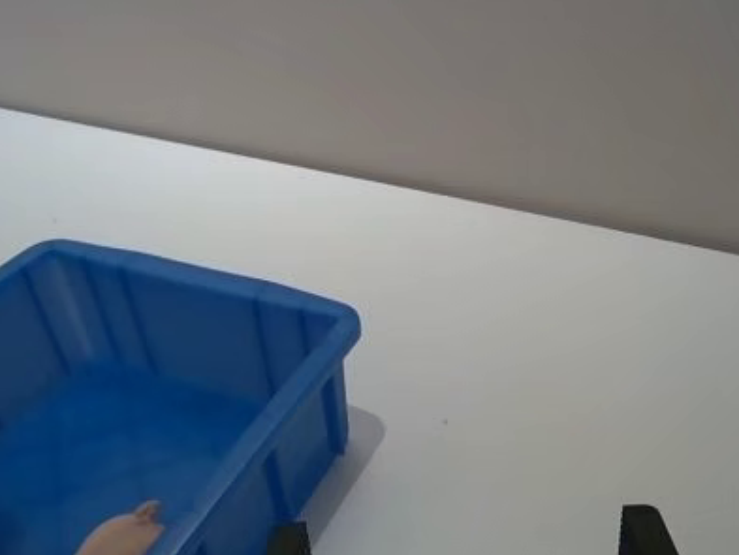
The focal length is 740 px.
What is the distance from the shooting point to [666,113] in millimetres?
449

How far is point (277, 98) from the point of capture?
23.22 inches

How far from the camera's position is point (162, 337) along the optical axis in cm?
38.0

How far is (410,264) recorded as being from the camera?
0.48m

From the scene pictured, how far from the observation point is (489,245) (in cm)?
49.1

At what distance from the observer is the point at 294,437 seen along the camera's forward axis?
0.30m

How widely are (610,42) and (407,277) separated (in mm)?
187

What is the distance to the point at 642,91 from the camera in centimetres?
45.0

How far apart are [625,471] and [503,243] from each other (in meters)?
0.20

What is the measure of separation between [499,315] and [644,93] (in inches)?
6.47

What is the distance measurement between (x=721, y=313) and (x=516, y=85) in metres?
0.20

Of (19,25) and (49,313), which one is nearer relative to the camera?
(49,313)

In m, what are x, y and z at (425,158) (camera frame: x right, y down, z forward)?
(0.042, -0.086, 0.553)

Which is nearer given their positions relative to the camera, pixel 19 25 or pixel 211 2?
pixel 211 2

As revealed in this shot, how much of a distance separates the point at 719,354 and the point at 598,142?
0.539ft

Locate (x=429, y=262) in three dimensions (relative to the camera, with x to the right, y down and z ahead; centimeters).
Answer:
(3.9, -0.9, 48.0)

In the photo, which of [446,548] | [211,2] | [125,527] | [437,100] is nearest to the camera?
[125,527]

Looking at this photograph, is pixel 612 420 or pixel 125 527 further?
pixel 612 420

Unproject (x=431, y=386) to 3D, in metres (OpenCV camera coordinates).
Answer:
(0.033, 0.058, 0.388)

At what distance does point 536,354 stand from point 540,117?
174mm

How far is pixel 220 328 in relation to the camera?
35.8 cm

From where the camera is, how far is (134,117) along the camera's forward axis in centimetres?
67.2

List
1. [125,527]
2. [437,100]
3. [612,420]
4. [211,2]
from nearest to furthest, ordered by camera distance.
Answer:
[125,527]
[612,420]
[437,100]
[211,2]
